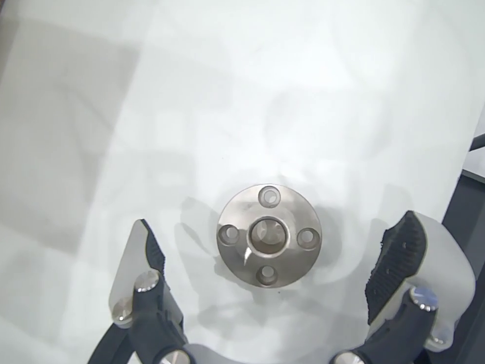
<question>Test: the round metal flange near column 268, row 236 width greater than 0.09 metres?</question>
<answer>no</answer>
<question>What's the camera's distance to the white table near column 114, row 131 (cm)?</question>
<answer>about 15.3 centimetres</answer>
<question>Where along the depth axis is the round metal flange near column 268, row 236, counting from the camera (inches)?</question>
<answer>about 4.9 inches</answer>
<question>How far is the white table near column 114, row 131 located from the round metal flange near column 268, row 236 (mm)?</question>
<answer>about 124 millimetres</answer>
